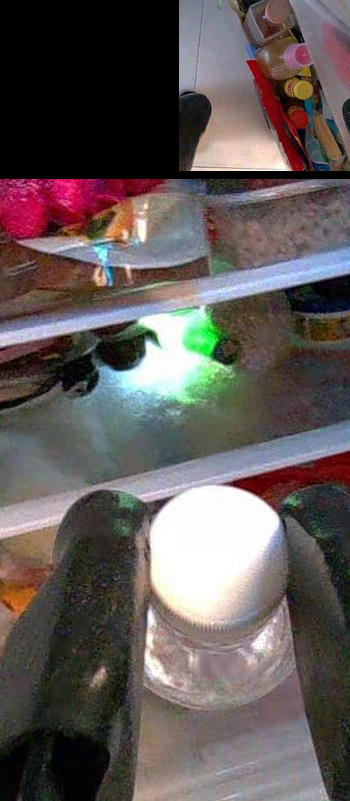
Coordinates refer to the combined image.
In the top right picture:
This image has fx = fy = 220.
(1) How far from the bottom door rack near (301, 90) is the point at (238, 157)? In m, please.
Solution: approx. 0.424 m
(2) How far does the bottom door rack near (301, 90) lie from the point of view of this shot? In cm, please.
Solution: approx. 38.3 cm
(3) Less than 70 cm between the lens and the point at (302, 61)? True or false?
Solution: true
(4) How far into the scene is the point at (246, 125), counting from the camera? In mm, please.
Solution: approx. 698 mm
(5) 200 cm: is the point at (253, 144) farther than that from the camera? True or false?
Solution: false
